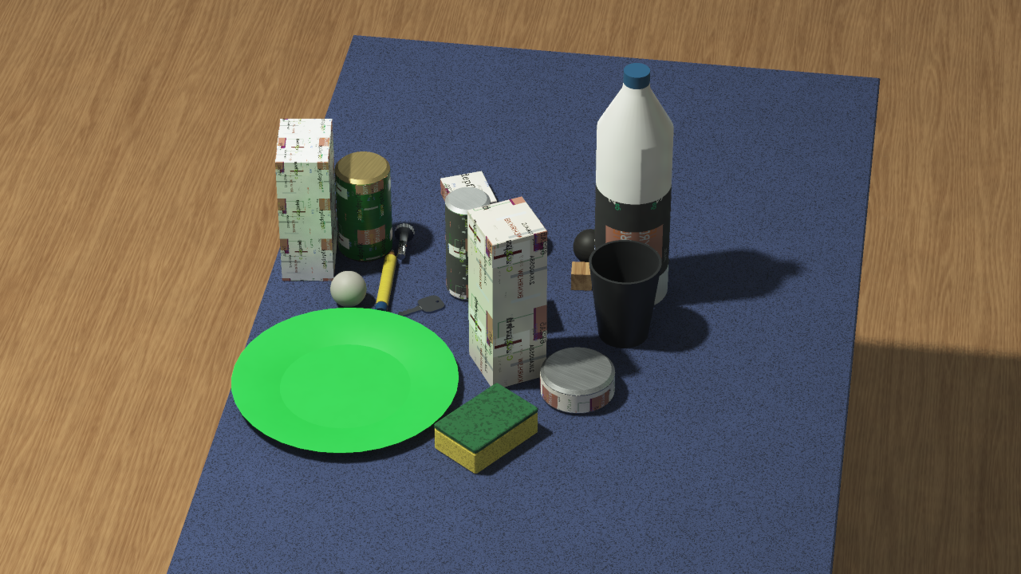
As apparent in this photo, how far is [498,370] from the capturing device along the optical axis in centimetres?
347.2

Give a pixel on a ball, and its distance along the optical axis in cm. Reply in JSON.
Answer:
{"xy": [348, 288], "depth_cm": 358.0}

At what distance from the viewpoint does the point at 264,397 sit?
11.361 feet

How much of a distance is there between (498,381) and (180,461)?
1010 millimetres

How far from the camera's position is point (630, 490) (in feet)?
10.998

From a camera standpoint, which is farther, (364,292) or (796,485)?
(364,292)

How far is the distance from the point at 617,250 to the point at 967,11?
1934mm

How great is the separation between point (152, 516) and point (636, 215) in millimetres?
1078

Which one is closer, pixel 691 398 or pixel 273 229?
pixel 691 398

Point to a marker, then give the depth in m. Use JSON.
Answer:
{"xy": [386, 281], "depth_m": 3.624}

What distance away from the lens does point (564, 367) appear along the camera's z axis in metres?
3.464

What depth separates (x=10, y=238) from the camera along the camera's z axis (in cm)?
479.0

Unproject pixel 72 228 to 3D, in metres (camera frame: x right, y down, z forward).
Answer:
(-0.691, -0.092, 4.811)

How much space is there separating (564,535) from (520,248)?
12.82 inches

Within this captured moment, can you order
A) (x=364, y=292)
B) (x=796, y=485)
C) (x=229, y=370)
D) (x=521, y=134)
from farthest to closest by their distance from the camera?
(x=229, y=370) → (x=521, y=134) → (x=364, y=292) → (x=796, y=485)

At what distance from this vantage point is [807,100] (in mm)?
3947

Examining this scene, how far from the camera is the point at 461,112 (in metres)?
3.928

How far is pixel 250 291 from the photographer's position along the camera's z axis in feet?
15.365

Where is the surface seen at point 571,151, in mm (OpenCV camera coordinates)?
(77, -172, 3860)
